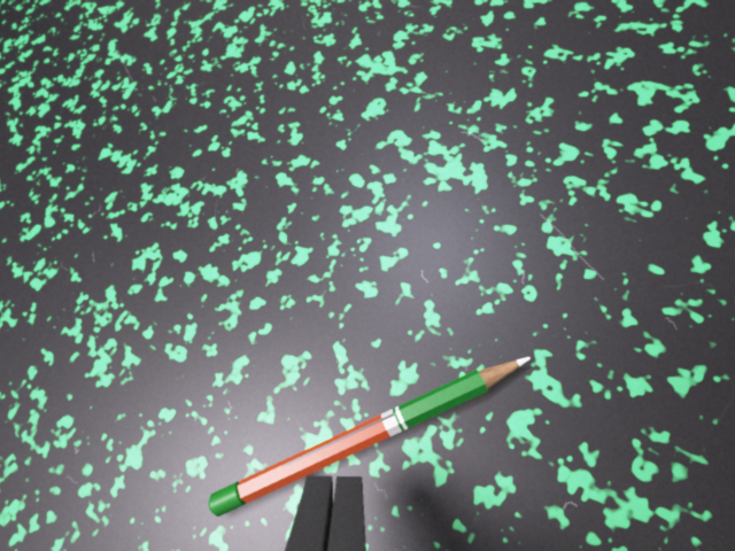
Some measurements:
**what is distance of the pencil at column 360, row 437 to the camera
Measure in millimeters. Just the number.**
146

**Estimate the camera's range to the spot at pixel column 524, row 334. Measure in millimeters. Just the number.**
155

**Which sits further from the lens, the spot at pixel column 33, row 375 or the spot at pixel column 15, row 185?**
spot at pixel column 15, row 185

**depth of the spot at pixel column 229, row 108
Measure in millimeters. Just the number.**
224

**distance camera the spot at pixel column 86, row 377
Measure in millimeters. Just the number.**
184

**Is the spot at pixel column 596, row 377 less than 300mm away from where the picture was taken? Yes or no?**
yes

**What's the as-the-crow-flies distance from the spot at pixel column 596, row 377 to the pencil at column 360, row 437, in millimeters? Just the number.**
75

